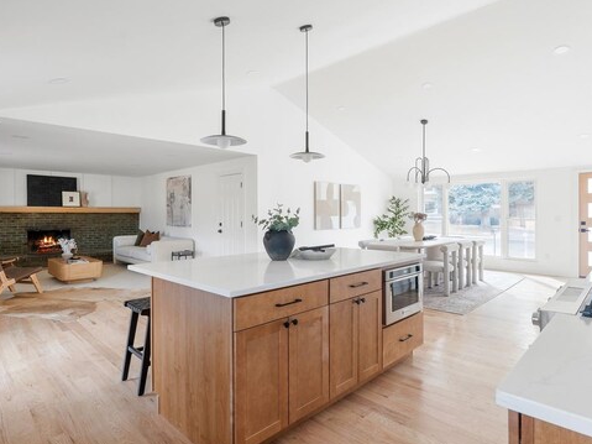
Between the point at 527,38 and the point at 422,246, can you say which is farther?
the point at 422,246

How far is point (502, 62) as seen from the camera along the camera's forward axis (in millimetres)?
4128

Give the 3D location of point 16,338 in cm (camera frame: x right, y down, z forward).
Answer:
(-267, 111, 358)

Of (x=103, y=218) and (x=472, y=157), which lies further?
(x=103, y=218)

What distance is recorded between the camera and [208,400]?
1.79 metres

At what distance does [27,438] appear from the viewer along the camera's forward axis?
1999 mm

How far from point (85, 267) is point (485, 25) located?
6.65 m

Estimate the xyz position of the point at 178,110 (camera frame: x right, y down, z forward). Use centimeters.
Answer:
(-157, -149, 491)

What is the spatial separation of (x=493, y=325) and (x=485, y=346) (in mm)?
691

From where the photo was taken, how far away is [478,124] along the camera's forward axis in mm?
5563

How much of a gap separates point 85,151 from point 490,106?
603 centimetres

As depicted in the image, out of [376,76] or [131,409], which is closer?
[131,409]

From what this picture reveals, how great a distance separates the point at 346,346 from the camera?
7.20ft

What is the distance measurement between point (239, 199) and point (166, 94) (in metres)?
2.25

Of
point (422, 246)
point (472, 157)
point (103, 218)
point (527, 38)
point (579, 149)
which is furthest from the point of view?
point (103, 218)

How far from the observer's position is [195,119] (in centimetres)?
510

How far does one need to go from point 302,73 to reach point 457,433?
4.40 metres

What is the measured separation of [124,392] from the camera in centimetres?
250

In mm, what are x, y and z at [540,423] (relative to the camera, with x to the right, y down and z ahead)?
(476, 392, 692)

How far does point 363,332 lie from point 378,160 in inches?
239

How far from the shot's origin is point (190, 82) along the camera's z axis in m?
4.02

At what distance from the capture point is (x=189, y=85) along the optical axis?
421 cm

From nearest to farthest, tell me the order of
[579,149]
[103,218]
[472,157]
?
1. [579,149]
2. [472,157]
3. [103,218]
